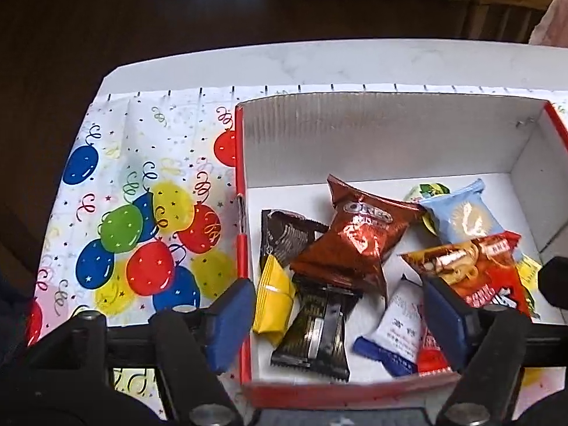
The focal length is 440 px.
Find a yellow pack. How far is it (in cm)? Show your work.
Pixel: (275, 302)
Edge pixels: (267, 335), (281, 265)
Size in pixels = sqrt((281 - 267)^2 + (335 - 265)^2) = 71 px
True size ≈ 5.1 cm
Depth = focal length * true size / size in pixels = 440 * 5.1 / 71 = 31.6 cm
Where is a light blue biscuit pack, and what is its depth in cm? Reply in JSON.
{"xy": [465, 213], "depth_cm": 34.8}
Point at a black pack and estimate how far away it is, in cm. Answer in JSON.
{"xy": [316, 331], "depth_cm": 30.0}
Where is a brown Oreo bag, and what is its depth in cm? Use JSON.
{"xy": [357, 240], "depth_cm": 32.4}
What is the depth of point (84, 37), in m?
1.69
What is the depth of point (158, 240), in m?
0.36
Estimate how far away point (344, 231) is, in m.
0.33
